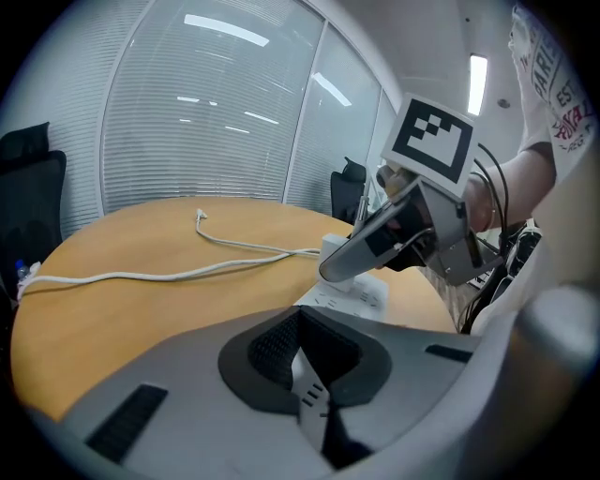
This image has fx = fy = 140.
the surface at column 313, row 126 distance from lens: 0.86 m
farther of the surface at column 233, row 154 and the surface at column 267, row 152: The surface at column 267, row 152
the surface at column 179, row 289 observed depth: 0.13 m
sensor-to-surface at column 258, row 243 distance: 0.29 m
